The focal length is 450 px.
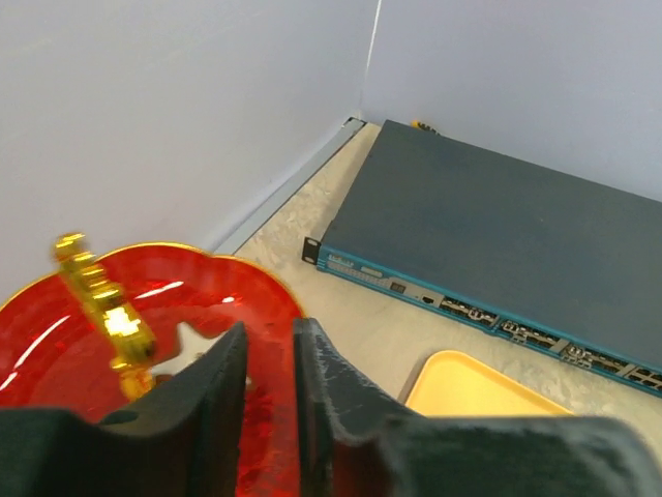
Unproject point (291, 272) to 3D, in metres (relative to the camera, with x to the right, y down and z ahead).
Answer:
(-0.048, 0.029, 0.529)

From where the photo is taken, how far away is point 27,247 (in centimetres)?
31.9

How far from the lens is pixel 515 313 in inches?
18.94

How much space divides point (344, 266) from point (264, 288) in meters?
0.308

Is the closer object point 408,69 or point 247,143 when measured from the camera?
point 247,143

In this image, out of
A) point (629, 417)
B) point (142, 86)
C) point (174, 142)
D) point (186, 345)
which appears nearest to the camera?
point (186, 345)

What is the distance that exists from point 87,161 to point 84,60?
0.249 feet

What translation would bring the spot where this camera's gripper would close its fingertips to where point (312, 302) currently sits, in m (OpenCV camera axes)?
(-0.003, 0.035, 0.357)

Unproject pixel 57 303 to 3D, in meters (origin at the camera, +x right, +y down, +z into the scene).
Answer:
(-0.126, 0.025, 0.194)

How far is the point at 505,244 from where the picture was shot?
547 mm

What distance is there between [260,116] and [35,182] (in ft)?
0.924

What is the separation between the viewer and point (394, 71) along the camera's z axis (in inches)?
28.77

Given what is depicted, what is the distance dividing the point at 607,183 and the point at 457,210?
270 mm

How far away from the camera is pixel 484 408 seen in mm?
447

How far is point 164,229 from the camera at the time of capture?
45.8cm

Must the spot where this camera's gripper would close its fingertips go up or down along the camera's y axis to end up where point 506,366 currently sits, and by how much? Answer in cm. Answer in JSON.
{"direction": "down", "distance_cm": 9.9}

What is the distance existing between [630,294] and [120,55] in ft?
1.862

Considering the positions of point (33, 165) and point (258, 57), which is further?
point (258, 57)

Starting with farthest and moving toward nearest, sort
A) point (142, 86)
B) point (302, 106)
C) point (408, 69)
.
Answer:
point (408, 69) > point (302, 106) > point (142, 86)

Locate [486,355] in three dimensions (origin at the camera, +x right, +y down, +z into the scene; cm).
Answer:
(16.7, 11.6, 49.1)

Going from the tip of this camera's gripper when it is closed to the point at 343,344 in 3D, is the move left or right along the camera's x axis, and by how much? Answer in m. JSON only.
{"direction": "right", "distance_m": 0.031}

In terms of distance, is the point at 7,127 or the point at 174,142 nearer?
the point at 7,127

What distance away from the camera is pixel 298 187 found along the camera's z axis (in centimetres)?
63.7

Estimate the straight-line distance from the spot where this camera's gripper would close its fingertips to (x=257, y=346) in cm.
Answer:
5.2

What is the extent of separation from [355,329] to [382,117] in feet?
1.461

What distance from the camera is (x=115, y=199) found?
379 millimetres

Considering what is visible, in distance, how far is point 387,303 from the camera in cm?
51.8
